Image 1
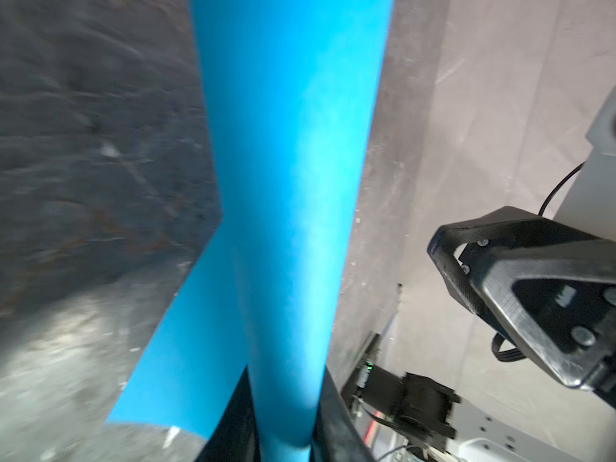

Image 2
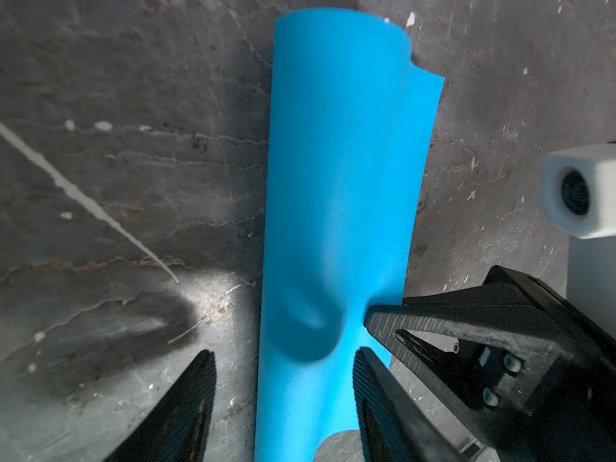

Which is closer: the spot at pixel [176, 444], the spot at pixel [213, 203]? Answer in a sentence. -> I'd say the spot at pixel [176, 444].
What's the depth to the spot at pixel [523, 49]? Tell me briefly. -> Roughly 7.3 in from the viewpoint.
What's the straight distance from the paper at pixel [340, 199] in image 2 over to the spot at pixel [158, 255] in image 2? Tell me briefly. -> 2.5 in
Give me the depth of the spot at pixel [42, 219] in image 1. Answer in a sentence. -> I'd estimate 2.9 in.
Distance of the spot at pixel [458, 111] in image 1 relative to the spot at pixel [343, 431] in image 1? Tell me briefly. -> Roughly 27.8 in in a straight line.
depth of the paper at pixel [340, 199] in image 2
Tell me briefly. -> Looks like 3.5 in.
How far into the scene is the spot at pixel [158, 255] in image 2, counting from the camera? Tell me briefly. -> 3.3 in, roughly.
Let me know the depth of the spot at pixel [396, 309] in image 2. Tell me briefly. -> Around 5.6 in.
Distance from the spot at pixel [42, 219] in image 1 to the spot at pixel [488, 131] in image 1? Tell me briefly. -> About 29.0 in apart.
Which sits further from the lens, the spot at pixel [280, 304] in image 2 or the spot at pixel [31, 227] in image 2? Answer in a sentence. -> The spot at pixel [280, 304] in image 2 is more distant.
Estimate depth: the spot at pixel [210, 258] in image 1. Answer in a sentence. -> The camera is 5.2 in from the spot at pixel [210, 258] in image 1.
